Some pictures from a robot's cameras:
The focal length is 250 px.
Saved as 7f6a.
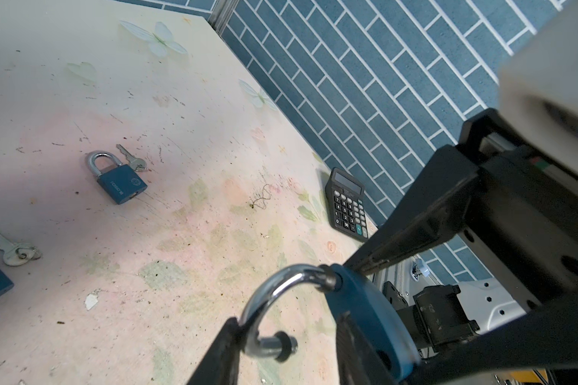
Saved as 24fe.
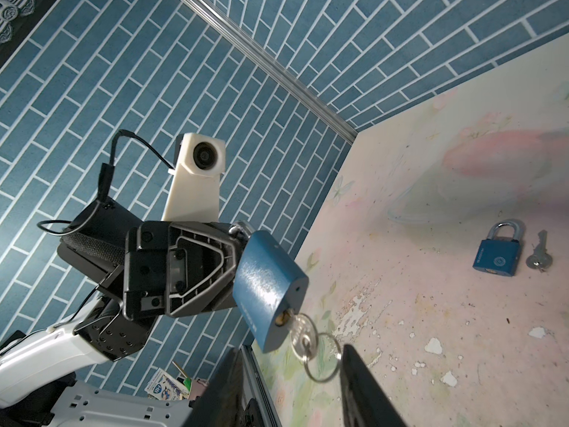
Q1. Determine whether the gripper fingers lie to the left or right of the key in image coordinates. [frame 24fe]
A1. left

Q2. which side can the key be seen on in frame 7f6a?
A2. left

